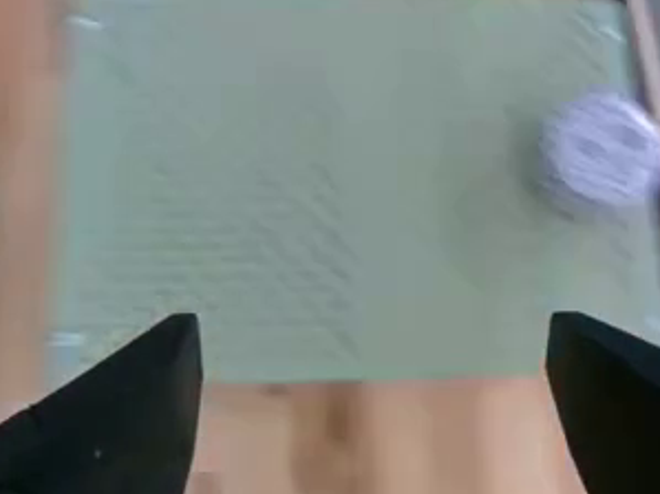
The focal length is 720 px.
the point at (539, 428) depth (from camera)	50 cm
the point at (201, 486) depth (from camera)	46 cm
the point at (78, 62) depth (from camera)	38 cm
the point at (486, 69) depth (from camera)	41 cm
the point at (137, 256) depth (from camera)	36 cm
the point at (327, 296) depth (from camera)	36 cm
